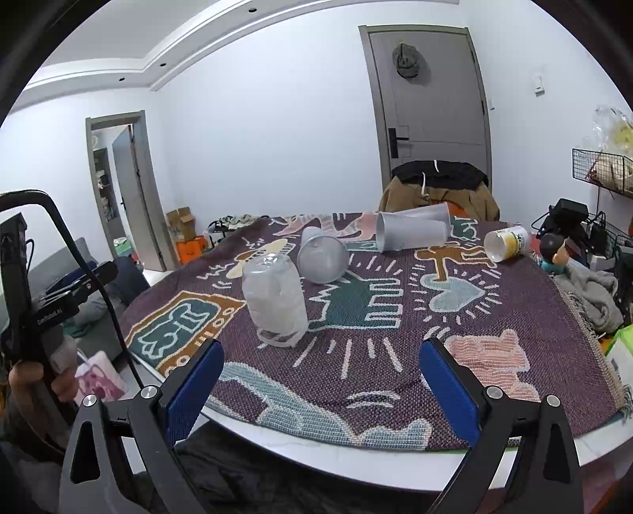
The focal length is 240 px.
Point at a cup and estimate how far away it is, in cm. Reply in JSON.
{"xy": [324, 257], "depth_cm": 40.4}
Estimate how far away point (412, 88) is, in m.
1.308
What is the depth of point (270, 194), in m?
2.070
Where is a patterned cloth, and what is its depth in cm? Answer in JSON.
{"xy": [350, 384], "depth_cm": 22.7}
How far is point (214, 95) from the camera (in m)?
1.715
